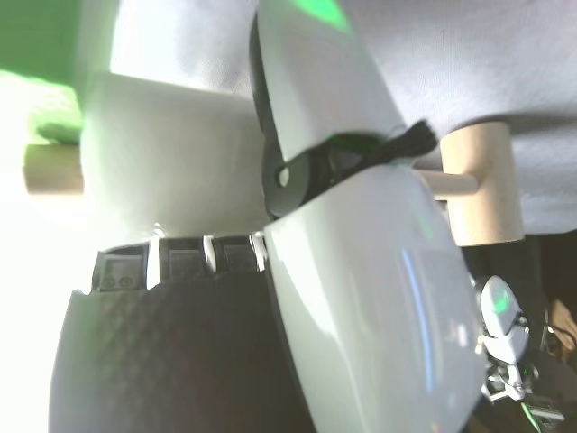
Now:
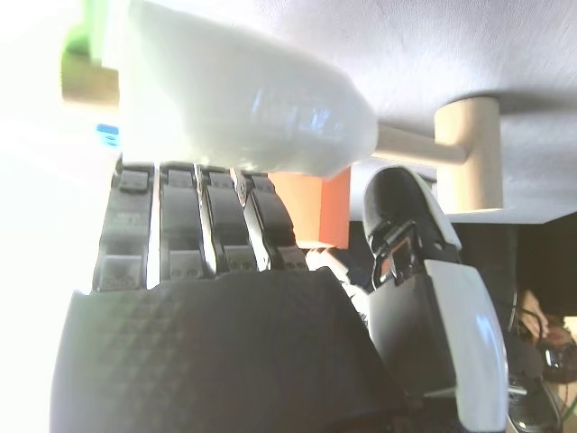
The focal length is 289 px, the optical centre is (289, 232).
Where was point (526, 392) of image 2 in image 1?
[562, 417]
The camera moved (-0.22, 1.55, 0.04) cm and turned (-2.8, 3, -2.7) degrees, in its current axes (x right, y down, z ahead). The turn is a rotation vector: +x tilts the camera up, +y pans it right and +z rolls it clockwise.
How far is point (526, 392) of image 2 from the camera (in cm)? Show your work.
Match in image 1: (562, 417)
Lens distortion: too large to triangulate
Depth ~ 35.7 cm
